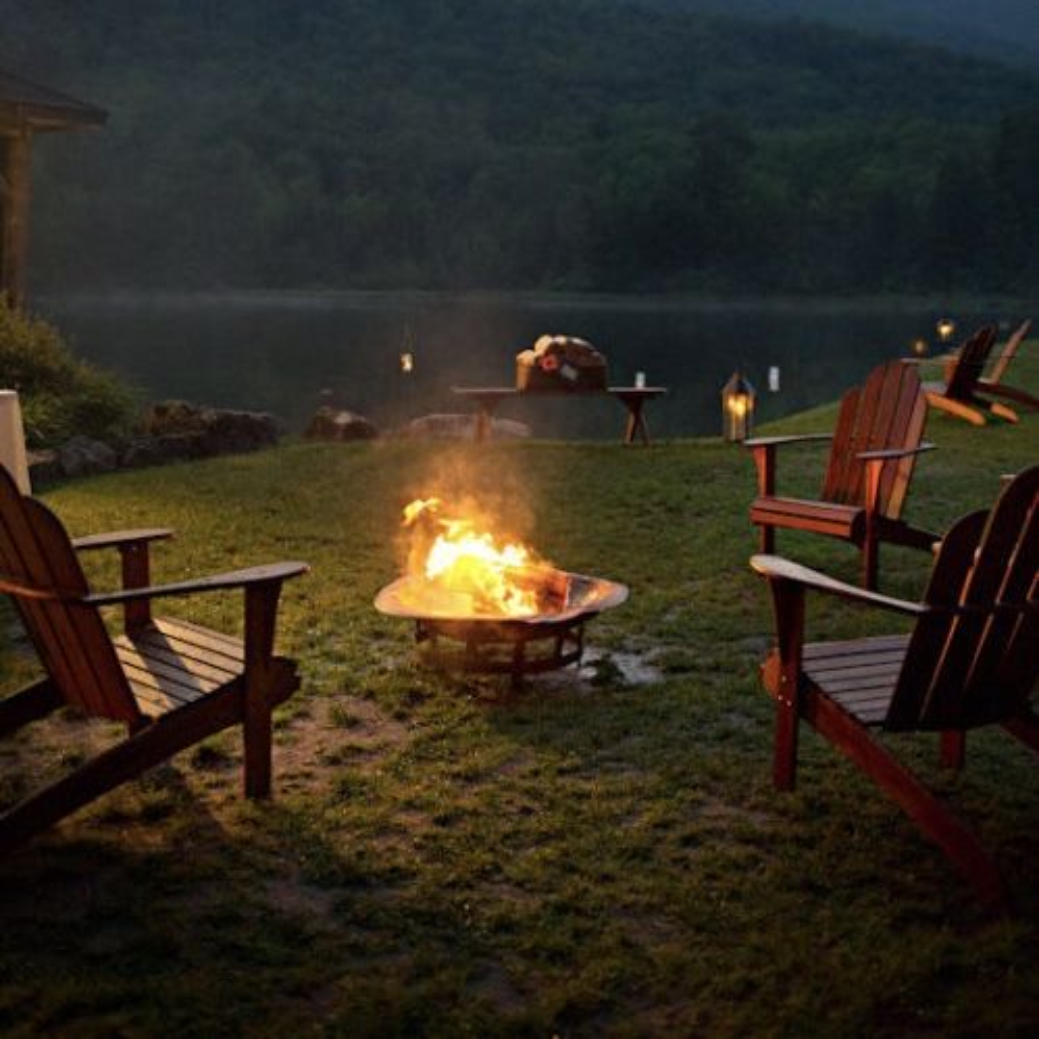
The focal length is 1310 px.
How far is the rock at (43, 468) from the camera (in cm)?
962.5
